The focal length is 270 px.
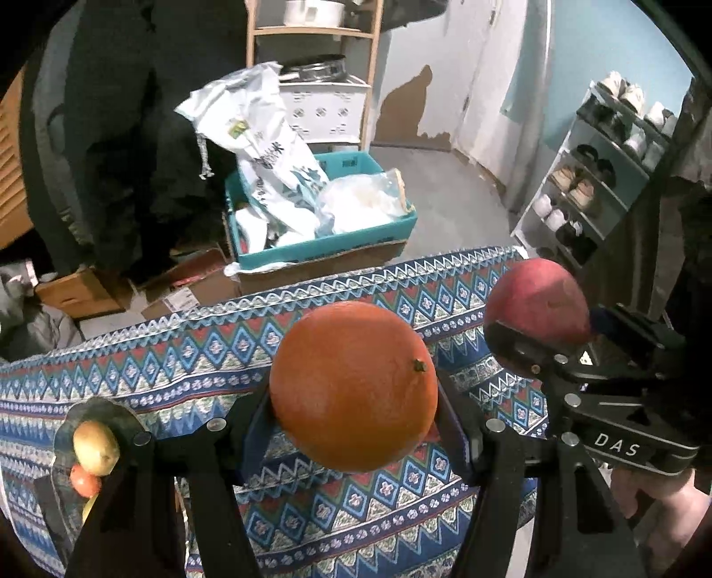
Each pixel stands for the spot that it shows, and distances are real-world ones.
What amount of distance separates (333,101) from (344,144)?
0.133m

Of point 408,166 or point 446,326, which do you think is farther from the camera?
point 408,166

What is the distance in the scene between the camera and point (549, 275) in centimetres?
13.0

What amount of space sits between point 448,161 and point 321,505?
1822 mm

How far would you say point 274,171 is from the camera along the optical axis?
1.342 feet

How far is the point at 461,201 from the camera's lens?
126.1cm

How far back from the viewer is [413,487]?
250 millimetres

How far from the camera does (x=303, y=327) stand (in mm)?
93

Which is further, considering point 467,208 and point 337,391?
point 467,208

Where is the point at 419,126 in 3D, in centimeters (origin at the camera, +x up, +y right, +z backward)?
(109.3, 40.9, -143.1)

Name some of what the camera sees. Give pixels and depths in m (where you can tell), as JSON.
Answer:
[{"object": "patterned counter", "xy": [187, 356], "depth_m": 0.270}, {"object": "fruit plate", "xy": [67, 427]}]

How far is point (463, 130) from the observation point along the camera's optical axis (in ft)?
4.801

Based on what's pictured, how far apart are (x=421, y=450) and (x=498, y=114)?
1.780 m

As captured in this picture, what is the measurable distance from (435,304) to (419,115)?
152.3cm

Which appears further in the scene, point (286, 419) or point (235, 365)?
point (235, 365)

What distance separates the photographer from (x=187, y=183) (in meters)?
0.421

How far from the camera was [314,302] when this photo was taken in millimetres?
346

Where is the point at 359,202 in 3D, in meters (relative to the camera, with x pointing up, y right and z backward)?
(0.191, 0.011, -0.510)
